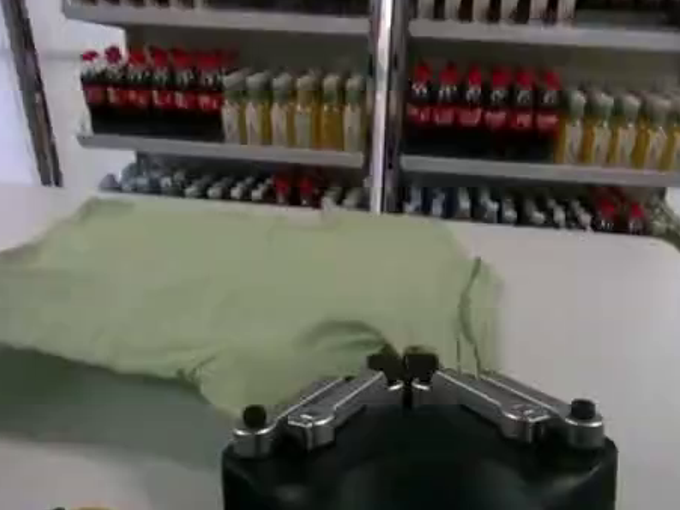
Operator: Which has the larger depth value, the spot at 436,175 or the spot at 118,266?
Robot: The spot at 436,175
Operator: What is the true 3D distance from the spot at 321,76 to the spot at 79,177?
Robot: 1.41 m
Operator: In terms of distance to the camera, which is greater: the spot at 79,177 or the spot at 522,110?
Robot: The spot at 79,177
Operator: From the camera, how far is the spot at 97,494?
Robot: 0.32 m
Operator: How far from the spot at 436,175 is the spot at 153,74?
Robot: 0.92 m
